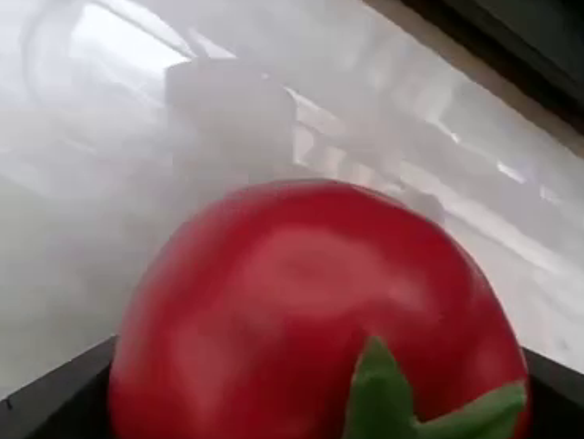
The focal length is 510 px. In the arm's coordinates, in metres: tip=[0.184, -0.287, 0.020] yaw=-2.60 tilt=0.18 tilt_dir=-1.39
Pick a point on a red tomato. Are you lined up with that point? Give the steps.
Red tomato: pixel (320, 362)
Where the gripper would land: (298, 355)
Gap right in the picture ~ -0.005 m, after correcting for the viewing angle (in raw pixels, the point is right of the landing spot)
Gap up in the picture ~ 0.016 m
Picture right, in the arm's axes = (cos(yaw), sin(yaw)) = (cos(-2.60), sin(-2.60)) = (-0.857, -0.516)
Picture up, in the arm's axes = (-sin(yaw), cos(yaw)) = (0.516, -0.857)
Move = gap right * picture right + gap up * picture up = -0.005 * (-0.857, -0.516) + 0.016 * (0.516, -0.857) = (0.013, -0.011) m
Target = tip + move = (0.184, -0.287) + (0.013, -0.011) = (0.197, -0.298) m
Distance to move = sqrt(0.013**2 + (-0.011)**2) = 0.017 m
Lined up (within 0.02 m)? 0.017 < 0.02, so yes
